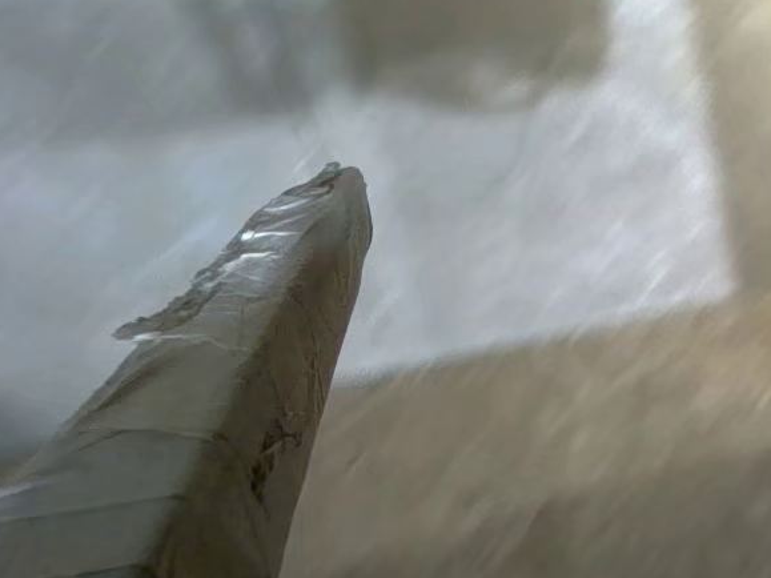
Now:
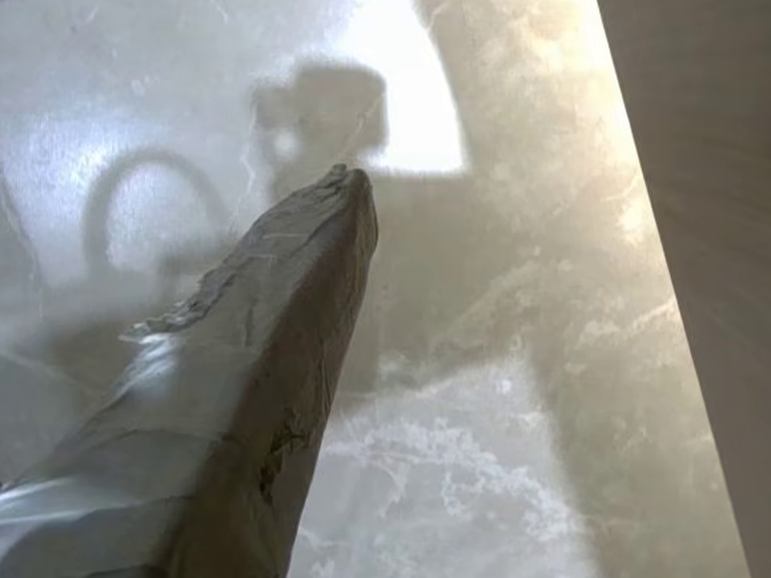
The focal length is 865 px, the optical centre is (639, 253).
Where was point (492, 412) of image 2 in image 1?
[664, 77]
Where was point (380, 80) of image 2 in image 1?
out of view
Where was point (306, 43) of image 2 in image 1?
out of view
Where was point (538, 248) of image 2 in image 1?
out of view
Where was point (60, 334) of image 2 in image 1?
out of view
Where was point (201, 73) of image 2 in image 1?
out of view
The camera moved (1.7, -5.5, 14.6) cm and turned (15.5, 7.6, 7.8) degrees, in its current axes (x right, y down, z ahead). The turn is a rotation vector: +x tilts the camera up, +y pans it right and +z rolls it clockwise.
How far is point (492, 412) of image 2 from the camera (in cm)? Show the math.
Same point in image 1: (664, 77)
Lens distortion: small
Without the rotation = (664, 77) rotated by (-15.5, -7.6, -7.8) degrees = (541, 319)
Disparity in y = 319 - 412 = -93 px
Pixels from centre = 319 - 253 = 66 px
Depth = (focal length * move down - pixels from centre * move ahead) / disparity = (865 * (-5.5) - 66 * 14.6) / (-93) = (-4757.5 - 963.6) / (-93) = -5721.1 / (-93) = 61.5 cm
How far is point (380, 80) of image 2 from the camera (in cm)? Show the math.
Same point in image 1: out of view, so can't triangulate
Depth by eye ≈ 56.1 cm
